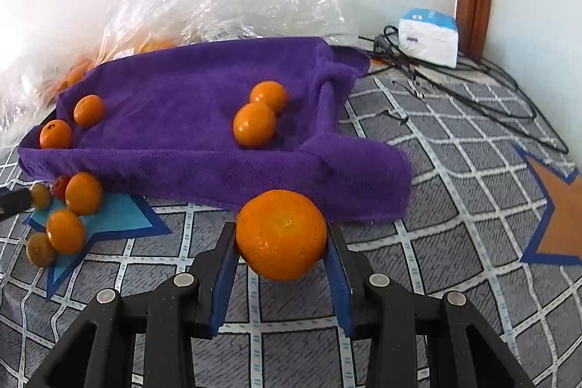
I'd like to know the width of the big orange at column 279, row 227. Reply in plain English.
Probably around 37 millimeters.

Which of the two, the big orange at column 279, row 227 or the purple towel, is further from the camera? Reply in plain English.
The purple towel, by depth.

